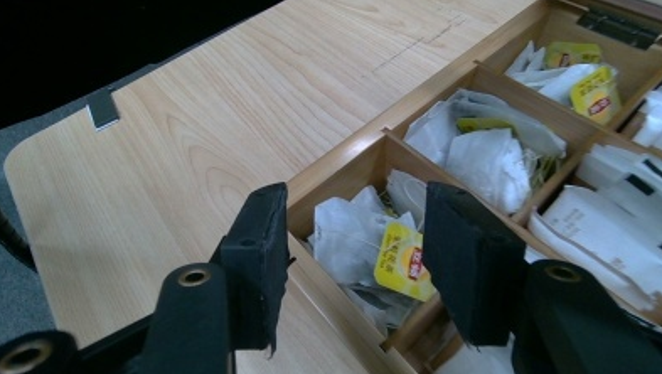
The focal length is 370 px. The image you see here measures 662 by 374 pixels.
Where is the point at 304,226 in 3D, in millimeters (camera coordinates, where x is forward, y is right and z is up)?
(174, -13, -19)

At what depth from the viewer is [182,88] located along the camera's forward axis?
326 mm

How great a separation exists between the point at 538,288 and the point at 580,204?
11.7cm

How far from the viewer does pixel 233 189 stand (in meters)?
0.260

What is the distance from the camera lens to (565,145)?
175mm

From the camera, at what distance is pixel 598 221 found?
151mm

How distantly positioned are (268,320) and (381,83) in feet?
0.861

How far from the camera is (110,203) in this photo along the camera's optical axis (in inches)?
10.37

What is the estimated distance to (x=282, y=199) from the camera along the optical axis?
3.60 inches

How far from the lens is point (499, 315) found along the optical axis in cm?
7.3

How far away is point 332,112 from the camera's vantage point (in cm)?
29.1

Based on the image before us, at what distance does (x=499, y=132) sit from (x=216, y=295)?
0.521ft

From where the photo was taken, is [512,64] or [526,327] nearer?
[526,327]

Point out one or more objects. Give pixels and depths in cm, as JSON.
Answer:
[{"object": "tea bag", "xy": [366, 243], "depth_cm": 15.7}]

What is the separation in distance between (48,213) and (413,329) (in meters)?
0.273

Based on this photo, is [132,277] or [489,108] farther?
[132,277]

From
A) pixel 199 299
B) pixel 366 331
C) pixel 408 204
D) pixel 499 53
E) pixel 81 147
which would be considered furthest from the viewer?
pixel 81 147

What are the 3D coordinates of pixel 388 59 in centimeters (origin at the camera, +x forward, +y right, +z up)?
(31.9, 5.0, 11.1)
